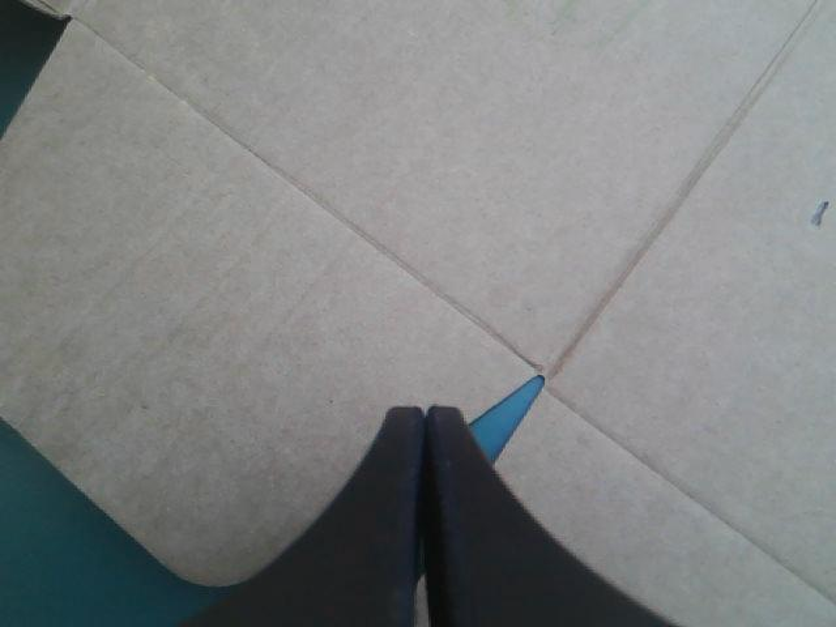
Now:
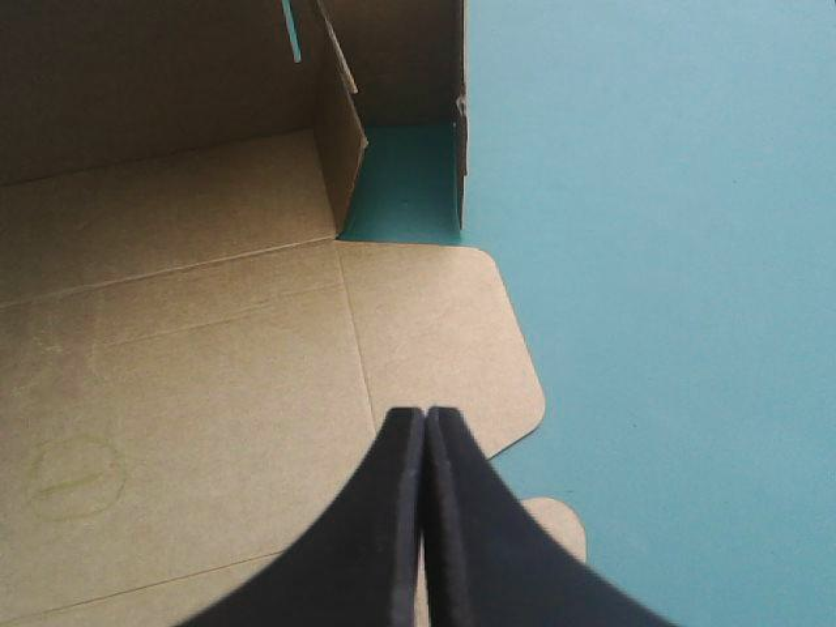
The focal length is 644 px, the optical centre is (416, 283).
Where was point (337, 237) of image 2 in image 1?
out of view
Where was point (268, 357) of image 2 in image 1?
[353, 27]
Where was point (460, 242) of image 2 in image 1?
out of view
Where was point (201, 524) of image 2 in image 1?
[195, 286]
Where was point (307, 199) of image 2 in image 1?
out of view
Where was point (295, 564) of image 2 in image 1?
on the gripper
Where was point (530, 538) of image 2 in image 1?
on the gripper
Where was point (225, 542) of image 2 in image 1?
[230, 325]
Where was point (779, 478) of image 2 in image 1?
out of view
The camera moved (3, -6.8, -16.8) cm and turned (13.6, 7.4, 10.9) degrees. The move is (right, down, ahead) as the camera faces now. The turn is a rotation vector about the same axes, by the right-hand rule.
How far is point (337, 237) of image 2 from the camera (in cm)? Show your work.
In image 1: out of view, so can't triangulate
Estimated depth ≈ 41.8 cm
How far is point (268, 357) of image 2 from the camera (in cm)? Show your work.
In image 1: (353, 27)
Lens distortion: small
Corrected for the turn = (353, 27) rotated by (-13.6, -7.4, -10.9) degrees = (242, 210)
Disparity in y = 210 - 357 = -147 px
Pixels from centre = 210 - 283 = -73 px
Depth = (focal length · move down - pixels from centre · move ahead) / disparity = (644 · (-6.8) - (-73) · (-16.8)) / (-147) = (-4379.2 - 1226.4) / (-147) = -5605.6 / (-147) = 38.1 cm
